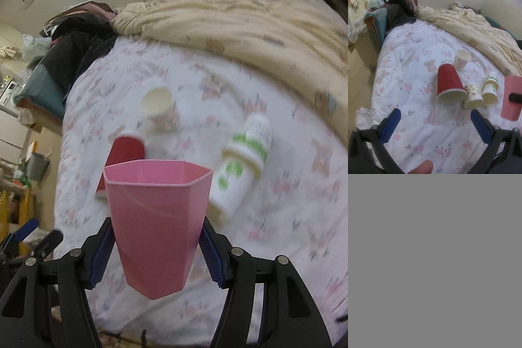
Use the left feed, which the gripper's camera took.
**Question:** Nearer to camera: the spot at (138,122), or the spot at (241,78)?
**Answer:** the spot at (241,78)

**Question:** distance camera the pink cup seen at (156,222)
[m]
**Answer:** 0.082 meters

**Question:** Checking: how far is the spot at (241,108) from my camera right now in m?
**Answer:** 0.285 meters

